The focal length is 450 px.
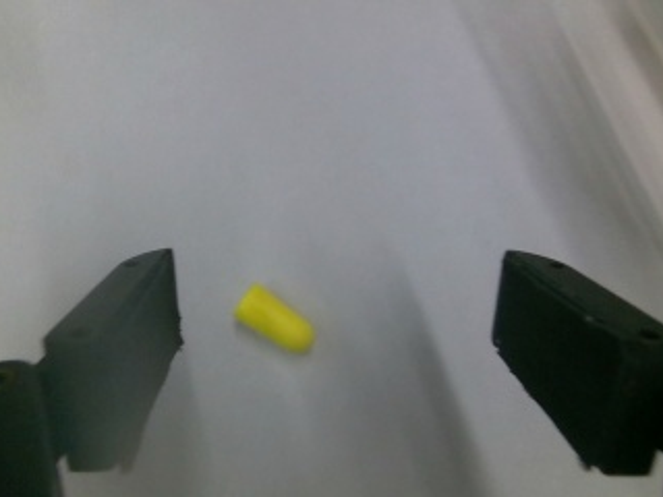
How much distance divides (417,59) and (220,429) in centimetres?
14.9

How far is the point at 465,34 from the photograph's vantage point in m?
0.179

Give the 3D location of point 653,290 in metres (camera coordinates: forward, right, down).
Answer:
(0.150, 0.102, 0.013)

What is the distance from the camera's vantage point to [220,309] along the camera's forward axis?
0.144 meters

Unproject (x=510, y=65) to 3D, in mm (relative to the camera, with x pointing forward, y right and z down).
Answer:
(175, 67, -69)

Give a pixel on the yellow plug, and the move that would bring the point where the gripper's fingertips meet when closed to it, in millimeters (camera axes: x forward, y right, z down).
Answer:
(272,315), offset (22, -18, 14)

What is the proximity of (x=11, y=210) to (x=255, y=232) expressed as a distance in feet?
0.289

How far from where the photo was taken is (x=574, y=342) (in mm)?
75

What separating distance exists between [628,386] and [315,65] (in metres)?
0.147

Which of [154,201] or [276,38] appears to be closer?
[154,201]

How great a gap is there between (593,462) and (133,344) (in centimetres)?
7.5

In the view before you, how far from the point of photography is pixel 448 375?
0.141 metres

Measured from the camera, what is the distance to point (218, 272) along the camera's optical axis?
0.147 metres

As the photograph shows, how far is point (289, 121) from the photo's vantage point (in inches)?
6.48

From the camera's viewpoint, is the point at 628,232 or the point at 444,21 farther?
the point at 444,21

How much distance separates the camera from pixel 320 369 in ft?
0.458

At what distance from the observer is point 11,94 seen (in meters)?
0.164
